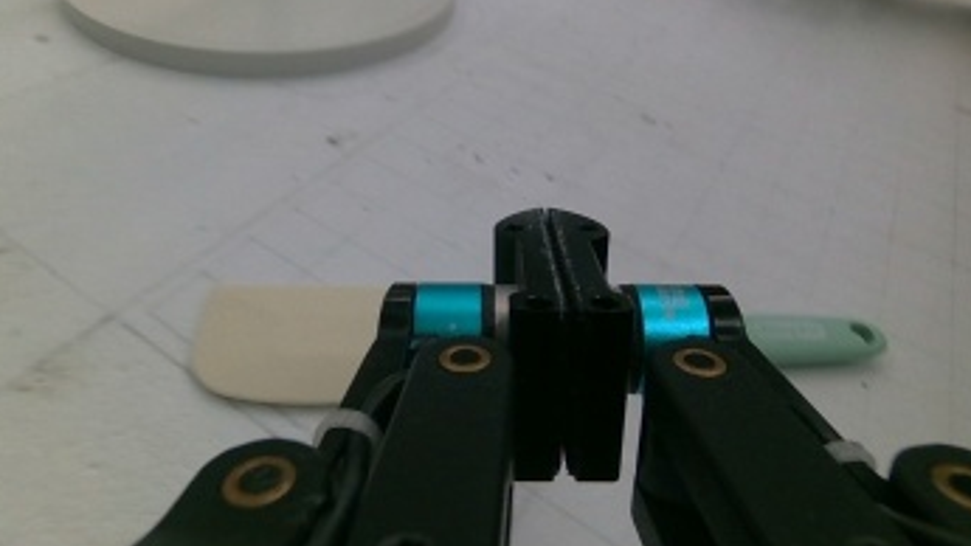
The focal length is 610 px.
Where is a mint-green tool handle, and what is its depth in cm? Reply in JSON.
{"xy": [800, 339], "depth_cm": 18.9}
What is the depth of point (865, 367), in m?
0.195
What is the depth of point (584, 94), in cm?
30.3
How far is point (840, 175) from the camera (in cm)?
27.7
